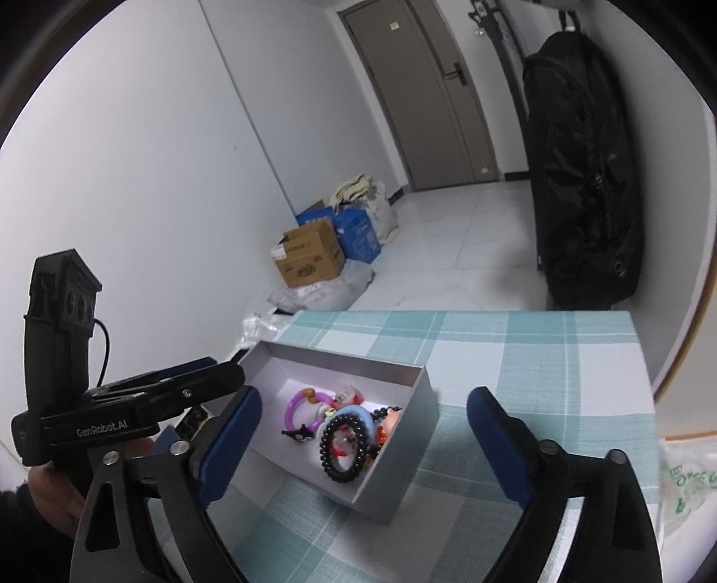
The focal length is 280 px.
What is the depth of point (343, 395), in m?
0.23
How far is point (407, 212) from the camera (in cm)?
197.9
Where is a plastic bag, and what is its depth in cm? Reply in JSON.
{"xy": [337, 294], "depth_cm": 113.0}
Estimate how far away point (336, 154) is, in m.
1.61
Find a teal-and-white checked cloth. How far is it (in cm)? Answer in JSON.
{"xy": [571, 373], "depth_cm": 17.7}
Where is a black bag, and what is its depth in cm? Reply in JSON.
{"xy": [583, 171], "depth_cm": 22.2}
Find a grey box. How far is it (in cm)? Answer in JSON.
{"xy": [280, 369], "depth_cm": 29.1}
